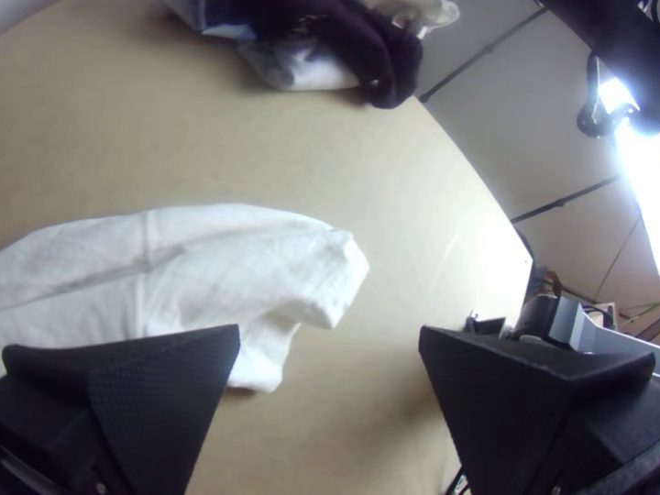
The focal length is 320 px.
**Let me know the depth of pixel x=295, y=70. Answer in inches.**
It's about 10.7 inches away.

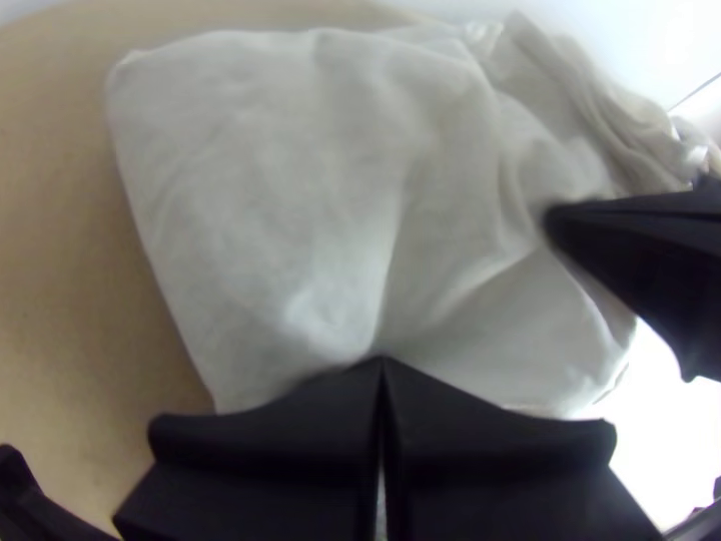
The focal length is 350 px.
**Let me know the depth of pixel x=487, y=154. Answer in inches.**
It's about 4.8 inches away.

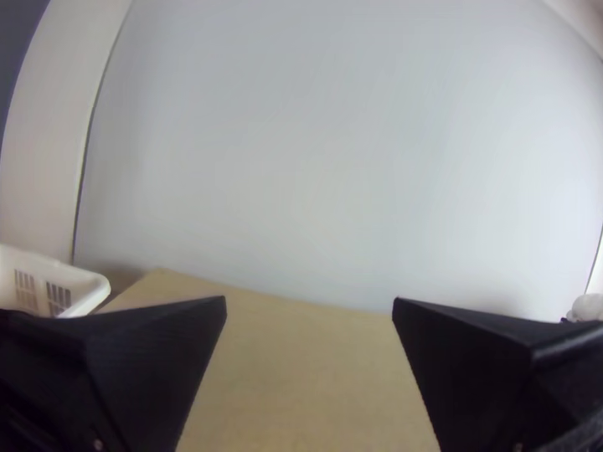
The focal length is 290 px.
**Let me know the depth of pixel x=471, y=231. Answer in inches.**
It's about 26.9 inches away.

